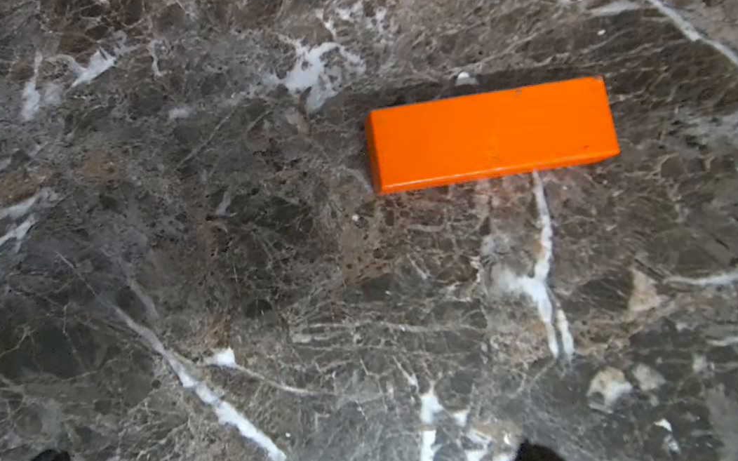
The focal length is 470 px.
How far off is the spot at pixel (231, 266) from whoever took this picture?
[1] 180 mm
[2] 104 mm
1

What's the as-the-crow-flies distance from the spot at pixel (231, 266) to the spot at pixel (638, 234)?
[1] 38 mm
[2] 98 mm
[3] 159 mm
[4] 61 mm
3

Roughly how far is the spot at pixel (470, 7) from the spot at pixel (466, 402) in the actual scene?
[1] 148 mm
[2] 71 mm
1

What's the distance to the spot at pixel (470, 7) from the camera position?
[1] 21 mm
[2] 204 mm
[3] 44 mm
[4] 95 mm
2

